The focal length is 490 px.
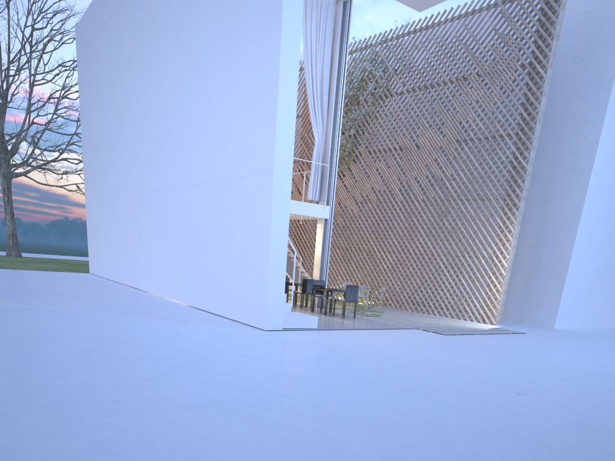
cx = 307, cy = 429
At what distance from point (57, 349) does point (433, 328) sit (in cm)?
429

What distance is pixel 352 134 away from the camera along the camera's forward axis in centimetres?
853

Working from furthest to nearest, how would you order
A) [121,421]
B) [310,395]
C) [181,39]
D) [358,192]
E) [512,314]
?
[358,192] → [512,314] → [181,39] → [310,395] → [121,421]

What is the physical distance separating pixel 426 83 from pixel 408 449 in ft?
24.8

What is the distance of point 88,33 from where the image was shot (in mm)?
8480

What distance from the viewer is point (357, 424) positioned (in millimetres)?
2261

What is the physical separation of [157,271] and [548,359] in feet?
17.3

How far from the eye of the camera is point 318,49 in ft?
20.3

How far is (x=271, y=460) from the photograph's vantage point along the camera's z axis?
1791 mm

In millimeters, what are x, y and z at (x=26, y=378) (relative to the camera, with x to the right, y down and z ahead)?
(-1443, -260, 2534)

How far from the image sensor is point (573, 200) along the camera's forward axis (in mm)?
6969

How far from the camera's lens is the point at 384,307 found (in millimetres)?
8385

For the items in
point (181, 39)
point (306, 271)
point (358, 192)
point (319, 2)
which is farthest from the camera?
point (306, 271)

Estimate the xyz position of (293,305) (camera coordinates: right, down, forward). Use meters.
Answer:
(-0.21, -1.83, 7.34)

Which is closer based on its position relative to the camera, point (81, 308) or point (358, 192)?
point (81, 308)

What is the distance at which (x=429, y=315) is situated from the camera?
771cm

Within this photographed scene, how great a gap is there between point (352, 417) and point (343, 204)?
7.73 meters

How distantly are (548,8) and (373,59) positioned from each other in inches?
113

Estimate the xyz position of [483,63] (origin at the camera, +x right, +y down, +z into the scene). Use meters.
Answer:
(2.37, -4.92, 6.66)

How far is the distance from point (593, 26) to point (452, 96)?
1.85 meters

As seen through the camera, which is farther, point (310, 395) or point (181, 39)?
point (181, 39)

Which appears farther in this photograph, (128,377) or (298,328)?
(298,328)

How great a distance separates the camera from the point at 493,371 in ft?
12.3
